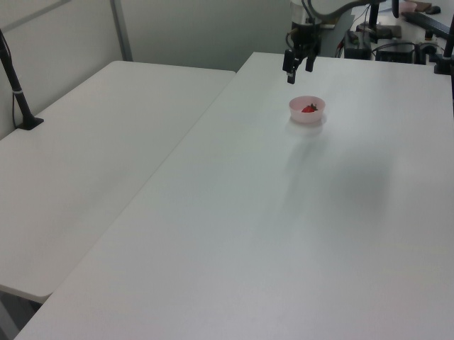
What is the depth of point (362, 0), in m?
0.932
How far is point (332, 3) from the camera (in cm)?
95.4
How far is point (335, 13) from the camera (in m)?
0.972
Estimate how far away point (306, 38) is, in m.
1.142
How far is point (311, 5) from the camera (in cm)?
99.0
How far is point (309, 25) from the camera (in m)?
1.146
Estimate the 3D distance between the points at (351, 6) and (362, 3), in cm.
2.3
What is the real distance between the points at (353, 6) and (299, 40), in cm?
21.9
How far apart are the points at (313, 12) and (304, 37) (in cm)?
13.7
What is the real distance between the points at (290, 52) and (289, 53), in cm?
0.6
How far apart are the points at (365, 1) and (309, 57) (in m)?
0.330
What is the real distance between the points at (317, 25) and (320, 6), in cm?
17.6
